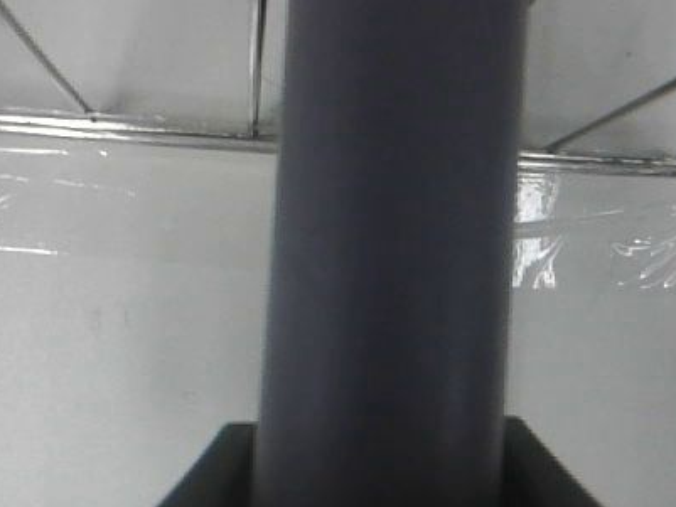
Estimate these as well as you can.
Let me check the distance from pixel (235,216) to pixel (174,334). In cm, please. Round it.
About 3 centimeters.

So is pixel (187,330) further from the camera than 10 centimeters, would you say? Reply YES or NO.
YES.

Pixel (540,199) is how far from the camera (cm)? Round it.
About 22 centimeters.

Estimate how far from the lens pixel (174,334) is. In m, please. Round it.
About 0.21 meters.

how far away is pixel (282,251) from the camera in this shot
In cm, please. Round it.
About 10 centimeters.

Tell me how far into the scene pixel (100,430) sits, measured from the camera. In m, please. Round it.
About 0.21 meters.

